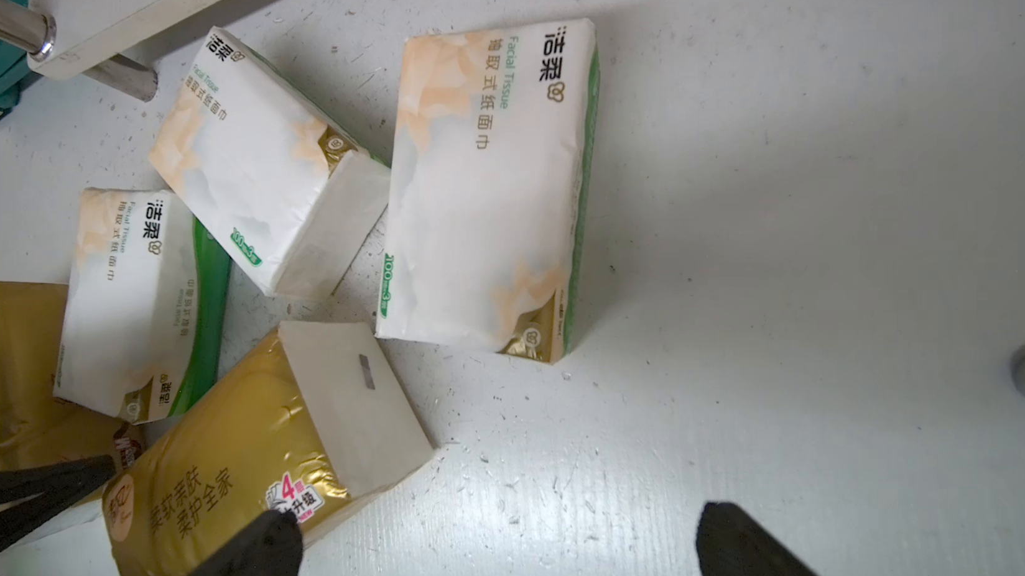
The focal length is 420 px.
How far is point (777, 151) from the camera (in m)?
0.20
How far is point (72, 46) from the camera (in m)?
0.28
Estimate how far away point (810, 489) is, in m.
0.18
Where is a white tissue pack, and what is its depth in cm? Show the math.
Location: (499, 91)
Endpoints: (471, 347), (505, 28)
Span in the image = sqrt((505 - 471)^2 + (347 - 28)^2) = 321 px
True span: about 13.2 cm
Depth = focal length * true span / span in the image = 420 * 13.2 / 321 = 17.3 cm
